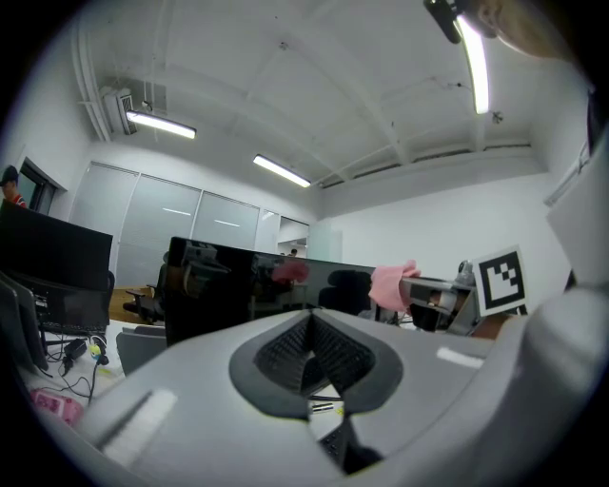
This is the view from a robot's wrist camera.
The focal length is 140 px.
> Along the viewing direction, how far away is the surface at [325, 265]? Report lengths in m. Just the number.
0.333
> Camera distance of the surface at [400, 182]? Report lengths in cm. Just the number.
250.6
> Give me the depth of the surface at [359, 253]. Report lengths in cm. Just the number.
289.7
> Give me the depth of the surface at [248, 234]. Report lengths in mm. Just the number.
2661
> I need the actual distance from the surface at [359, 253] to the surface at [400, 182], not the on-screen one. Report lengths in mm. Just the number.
1724
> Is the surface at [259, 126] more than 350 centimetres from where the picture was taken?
no
